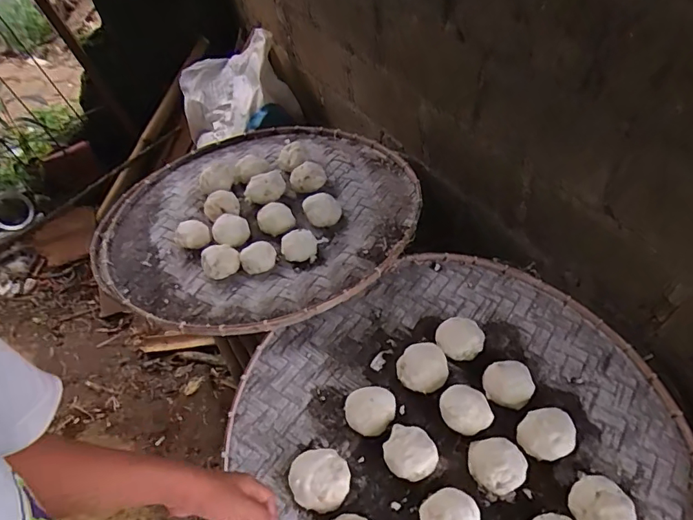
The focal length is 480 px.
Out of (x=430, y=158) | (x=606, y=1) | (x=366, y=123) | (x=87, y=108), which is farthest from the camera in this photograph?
(x=87, y=108)

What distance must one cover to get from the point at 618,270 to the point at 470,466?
46.0cm

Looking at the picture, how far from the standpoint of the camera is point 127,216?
1.112 metres

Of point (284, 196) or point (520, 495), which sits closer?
point (520, 495)

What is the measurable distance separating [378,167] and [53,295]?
1249 mm

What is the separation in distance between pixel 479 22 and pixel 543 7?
13.4cm

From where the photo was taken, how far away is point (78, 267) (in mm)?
1682

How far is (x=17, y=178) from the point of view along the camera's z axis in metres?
1.708

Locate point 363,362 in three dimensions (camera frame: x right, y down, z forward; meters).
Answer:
(0.030, 0.180, 0.835)

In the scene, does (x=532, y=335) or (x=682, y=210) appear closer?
(x=682, y=210)

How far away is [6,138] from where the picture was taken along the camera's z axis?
163.2cm

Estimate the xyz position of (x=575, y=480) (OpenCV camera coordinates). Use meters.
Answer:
(0.336, 0.322, 0.696)

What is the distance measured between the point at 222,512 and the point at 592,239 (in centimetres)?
75.6

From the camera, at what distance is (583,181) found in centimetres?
81.7

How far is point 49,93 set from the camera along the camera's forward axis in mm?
2212

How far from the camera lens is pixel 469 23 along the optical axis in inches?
33.30

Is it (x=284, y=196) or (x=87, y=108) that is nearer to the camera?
(x=284, y=196)

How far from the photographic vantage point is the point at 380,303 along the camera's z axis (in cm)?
90.5

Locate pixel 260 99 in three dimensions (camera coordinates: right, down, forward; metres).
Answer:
(-0.270, -0.503, 1.487)

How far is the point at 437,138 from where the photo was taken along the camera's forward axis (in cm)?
113.0

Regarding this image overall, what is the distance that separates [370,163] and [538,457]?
0.742 meters

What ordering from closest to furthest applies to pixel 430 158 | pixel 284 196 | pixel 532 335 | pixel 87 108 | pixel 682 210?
pixel 682 210, pixel 532 335, pixel 284 196, pixel 430 158, pixel 87 108

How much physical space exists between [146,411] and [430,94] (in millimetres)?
1207
